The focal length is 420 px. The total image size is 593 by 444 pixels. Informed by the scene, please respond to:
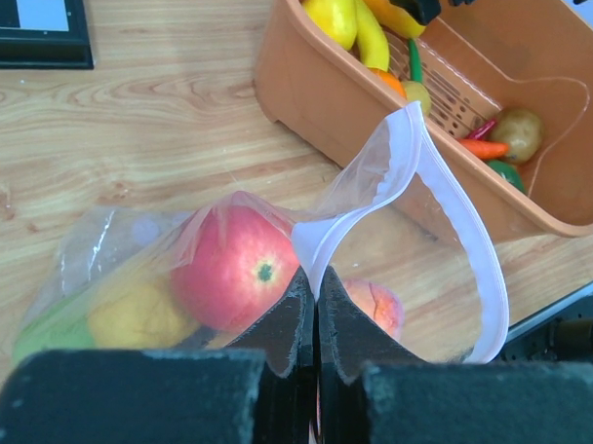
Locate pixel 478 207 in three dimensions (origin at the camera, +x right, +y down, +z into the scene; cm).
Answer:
(16.9, -1.3, 38.1)

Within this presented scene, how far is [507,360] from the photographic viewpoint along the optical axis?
490 mm

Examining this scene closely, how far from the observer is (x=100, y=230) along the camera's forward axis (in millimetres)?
378

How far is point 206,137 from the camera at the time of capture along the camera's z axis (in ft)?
1.445

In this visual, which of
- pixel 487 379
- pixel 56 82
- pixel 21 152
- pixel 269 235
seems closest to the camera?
pixel 487 379

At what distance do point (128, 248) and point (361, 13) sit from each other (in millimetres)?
357

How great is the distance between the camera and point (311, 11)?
43.6 centimetres

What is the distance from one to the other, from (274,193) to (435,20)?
0.314 metres

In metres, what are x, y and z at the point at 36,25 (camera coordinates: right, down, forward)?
(-0.225, -0.170, 0.376)

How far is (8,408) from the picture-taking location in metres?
0.033

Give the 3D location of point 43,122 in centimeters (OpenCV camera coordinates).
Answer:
(-22.8, -9.0, 39.2)

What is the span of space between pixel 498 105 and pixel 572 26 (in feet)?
0.431

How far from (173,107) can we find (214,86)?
0.053m

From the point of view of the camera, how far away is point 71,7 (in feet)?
1.282

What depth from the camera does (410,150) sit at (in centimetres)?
17.3

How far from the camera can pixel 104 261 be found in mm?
368

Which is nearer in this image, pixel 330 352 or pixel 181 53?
pixel 330 352

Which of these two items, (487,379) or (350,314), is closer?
(487,379)

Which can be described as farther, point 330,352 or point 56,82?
point 56,82

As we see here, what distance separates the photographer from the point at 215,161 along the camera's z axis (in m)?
0.437

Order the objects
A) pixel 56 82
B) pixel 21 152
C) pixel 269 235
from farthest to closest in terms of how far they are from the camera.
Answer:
pixel 56 82 → pixel 21 152 → pixel 269 235

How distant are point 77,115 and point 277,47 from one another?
0.651 ft

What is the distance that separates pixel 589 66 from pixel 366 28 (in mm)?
267
